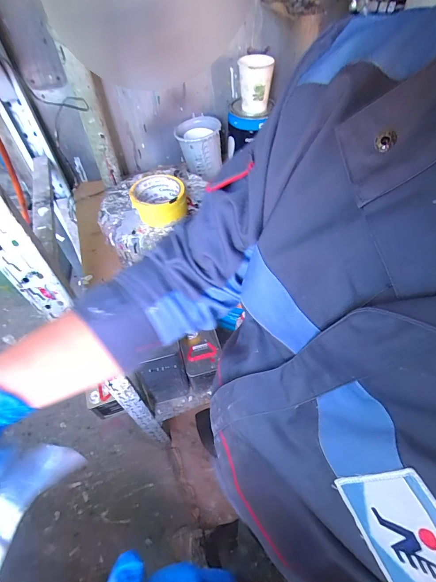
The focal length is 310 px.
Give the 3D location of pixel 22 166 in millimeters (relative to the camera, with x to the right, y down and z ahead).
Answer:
(-431, -274, 693)

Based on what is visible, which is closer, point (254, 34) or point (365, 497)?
point (365, 497)

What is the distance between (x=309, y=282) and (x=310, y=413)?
10.3cm

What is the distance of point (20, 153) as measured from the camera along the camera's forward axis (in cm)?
66.9

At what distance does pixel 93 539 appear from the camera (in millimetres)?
1050

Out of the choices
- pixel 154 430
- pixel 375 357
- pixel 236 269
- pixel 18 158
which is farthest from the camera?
pixel 154 430

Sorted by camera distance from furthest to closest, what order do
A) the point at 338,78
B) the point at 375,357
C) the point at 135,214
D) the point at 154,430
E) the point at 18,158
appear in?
the point at 154,430 > the point at 18,158 > the point at 135,214 > the point at 338,78 > the point at 375,357

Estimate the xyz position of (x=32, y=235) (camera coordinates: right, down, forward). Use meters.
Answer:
(-0.216, -0.065, 0.365)

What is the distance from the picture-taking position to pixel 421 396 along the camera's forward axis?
6.36 inches

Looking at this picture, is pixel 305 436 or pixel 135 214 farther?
pixel 135 214

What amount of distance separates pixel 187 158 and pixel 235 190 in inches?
18.72

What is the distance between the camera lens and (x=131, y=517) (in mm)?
1094

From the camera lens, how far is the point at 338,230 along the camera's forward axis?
0.188 metres

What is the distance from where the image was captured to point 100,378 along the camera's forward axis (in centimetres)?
31.4

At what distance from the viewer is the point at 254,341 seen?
309mm

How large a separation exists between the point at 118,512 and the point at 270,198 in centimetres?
126.7

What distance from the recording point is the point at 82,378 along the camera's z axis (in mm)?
304

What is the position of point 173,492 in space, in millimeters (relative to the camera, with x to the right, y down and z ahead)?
(-160, 723, 1130)

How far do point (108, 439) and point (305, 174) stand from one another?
4.294 ft

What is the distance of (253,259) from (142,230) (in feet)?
1.110

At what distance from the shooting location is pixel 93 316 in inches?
11.51

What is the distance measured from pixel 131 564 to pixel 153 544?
109.2 cm

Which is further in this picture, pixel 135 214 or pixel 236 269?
pixel 135 214
